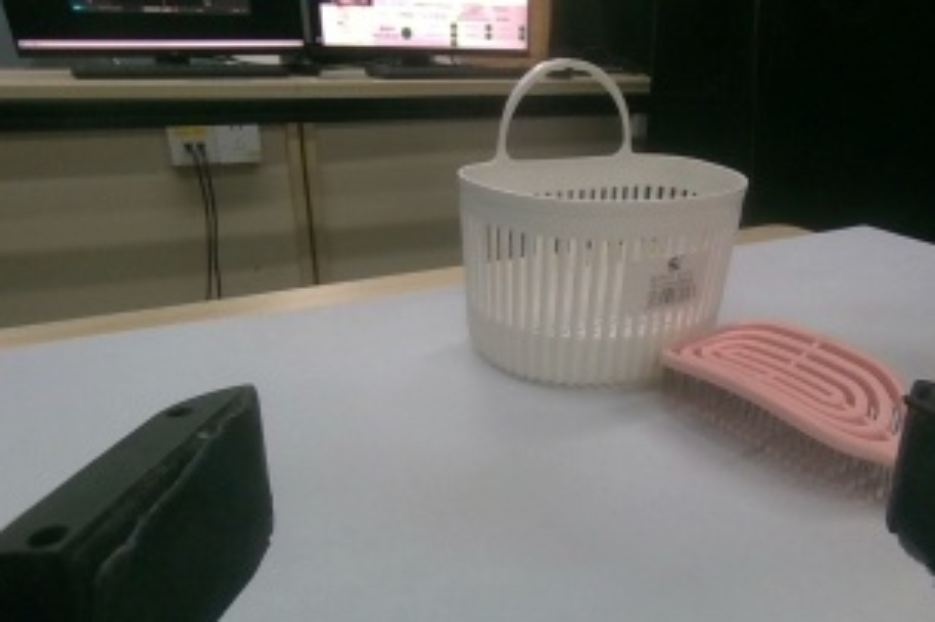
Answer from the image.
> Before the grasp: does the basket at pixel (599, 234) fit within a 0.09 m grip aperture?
No
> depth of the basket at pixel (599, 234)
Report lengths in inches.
12.3 in
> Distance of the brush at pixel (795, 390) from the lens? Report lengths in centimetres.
29.2 cm
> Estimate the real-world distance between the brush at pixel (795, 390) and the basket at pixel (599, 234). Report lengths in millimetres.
113 mm
